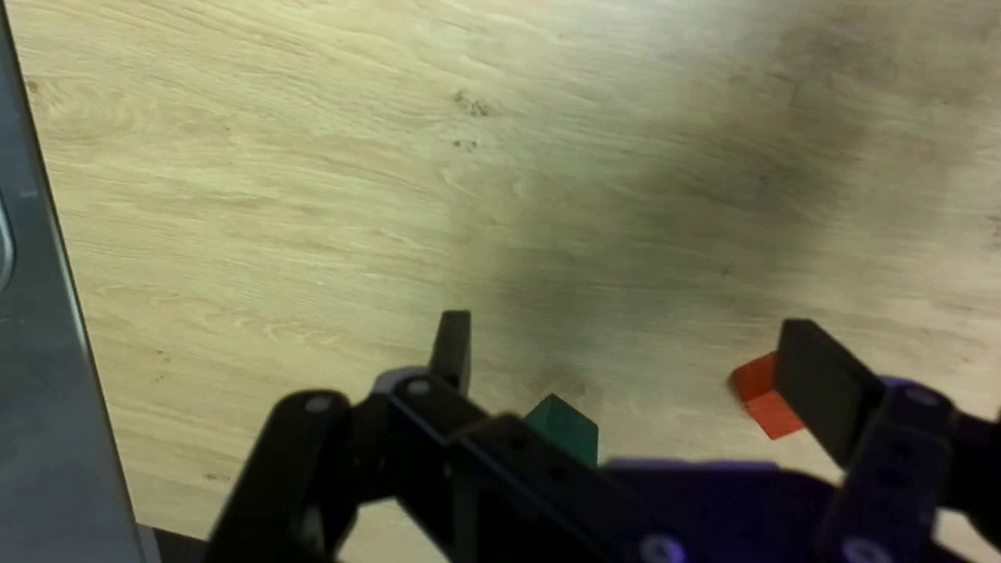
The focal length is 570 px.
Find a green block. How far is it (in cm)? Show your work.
Position in the image: (570, 429)
Edges: (536, 406), (597, 450)
Apparent size = sqrt((597 - 536)^2 + (450 - 406)^2) = 75 px
Real size: about 6.0 cm
Depth = focal length * real size / apparent size = 570 * 6.0 / 75 = 45.6 cm
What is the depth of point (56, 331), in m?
0.539
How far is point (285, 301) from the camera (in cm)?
47.2
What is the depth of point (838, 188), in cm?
35.5
